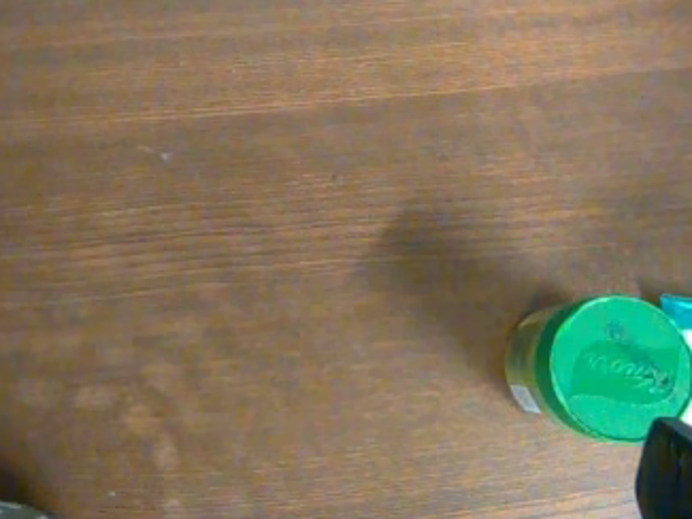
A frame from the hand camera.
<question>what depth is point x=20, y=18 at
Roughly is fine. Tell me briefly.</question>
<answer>Looks like 44 centimetres.</answer>
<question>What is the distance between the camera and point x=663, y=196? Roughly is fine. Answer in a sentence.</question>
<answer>That's 42 centimetres.</answer>
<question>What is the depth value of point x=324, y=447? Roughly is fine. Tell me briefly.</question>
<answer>40 centimetres or so.</answer>
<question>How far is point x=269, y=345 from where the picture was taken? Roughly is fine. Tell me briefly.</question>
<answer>41 centimetres.</answer>
